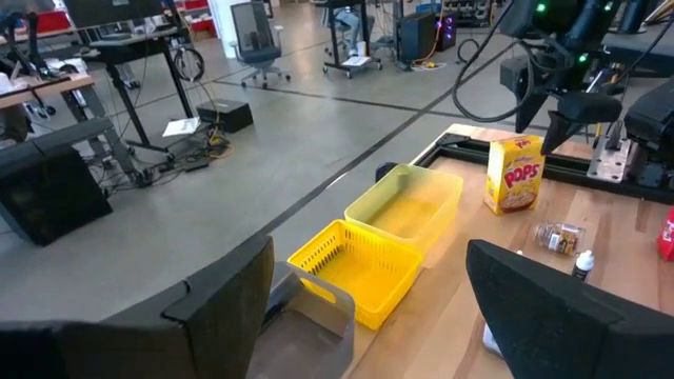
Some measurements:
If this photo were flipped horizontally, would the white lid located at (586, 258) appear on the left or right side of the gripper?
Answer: Left.
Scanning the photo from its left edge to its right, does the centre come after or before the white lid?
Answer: Before.
